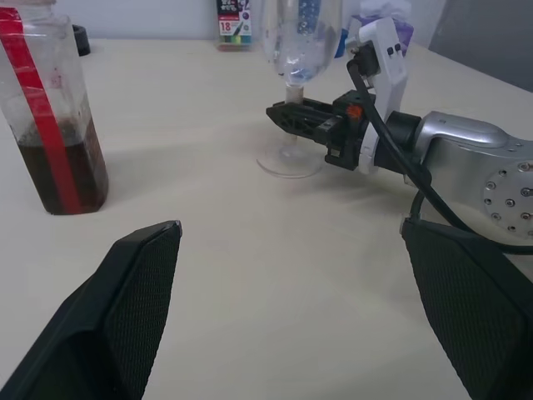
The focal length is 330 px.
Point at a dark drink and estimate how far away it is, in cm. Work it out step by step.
Position in the image: (84, 153)
Opposite edges: (32, 178), (102, 157)
Span in the image = sqrt((102 - 32)^2 + (178 - 157)^2) = 73 px
Actual span ≈ 5.5 cm
Distance = focal length * actual span / span in the image = 330 * 5.5 / 73 = 24.9 cm
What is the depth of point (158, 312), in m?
0.082
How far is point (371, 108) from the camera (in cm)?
22.5
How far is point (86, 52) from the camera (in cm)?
55.3
